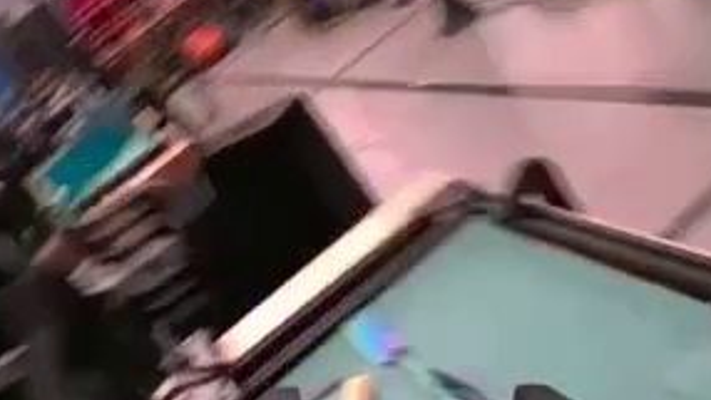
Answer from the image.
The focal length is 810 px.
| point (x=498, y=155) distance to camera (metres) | 3.12 |
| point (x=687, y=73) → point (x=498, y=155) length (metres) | 0.70 |
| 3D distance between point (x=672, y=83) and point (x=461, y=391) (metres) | 2.50 |
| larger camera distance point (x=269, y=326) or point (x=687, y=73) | point (x=687, y=73) |
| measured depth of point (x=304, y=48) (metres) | 5.39 |
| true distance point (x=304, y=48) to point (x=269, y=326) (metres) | 4.72 |
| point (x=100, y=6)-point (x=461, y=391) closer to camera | point (x=461, y=391) |
